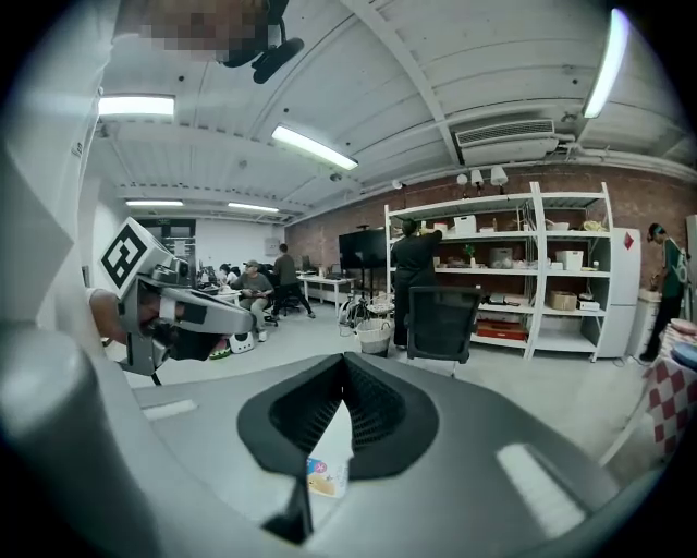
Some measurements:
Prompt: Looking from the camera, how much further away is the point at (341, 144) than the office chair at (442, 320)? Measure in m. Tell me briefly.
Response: It's 0.93 m farther away.

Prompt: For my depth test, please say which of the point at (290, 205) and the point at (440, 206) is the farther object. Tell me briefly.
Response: I'd go with the point at (290, 205).

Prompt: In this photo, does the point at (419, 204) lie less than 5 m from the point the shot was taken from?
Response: yep

